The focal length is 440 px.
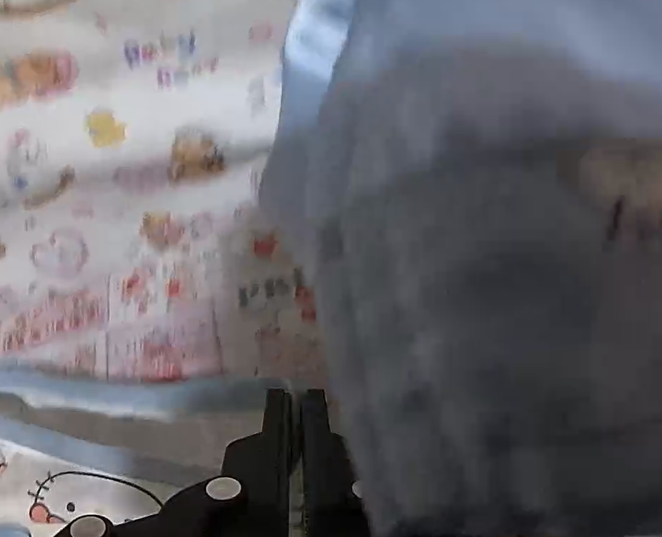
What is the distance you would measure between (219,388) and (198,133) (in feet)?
0.344

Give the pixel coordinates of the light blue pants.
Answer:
(544, 249)

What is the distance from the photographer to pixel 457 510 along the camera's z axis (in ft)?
0.208

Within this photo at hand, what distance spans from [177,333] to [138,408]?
0.037 meters

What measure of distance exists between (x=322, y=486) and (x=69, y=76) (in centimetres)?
16.7

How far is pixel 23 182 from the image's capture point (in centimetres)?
15.8

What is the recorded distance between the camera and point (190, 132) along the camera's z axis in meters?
0.174

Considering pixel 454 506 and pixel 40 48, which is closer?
pixel 454 506

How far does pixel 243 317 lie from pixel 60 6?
145 mm

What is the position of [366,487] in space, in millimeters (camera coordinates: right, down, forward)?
(7, 39, 73)

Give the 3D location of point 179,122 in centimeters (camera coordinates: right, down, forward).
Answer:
(-6.2, -6.2, 16.9)

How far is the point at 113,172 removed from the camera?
17.2 centimetres

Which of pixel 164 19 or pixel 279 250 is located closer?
pixel 164 19

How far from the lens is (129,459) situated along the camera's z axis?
133mm

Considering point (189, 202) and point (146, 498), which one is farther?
point (189, 202)

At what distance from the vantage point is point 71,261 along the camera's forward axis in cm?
20.1

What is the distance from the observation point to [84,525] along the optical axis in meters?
0.060

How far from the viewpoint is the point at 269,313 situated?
173mm
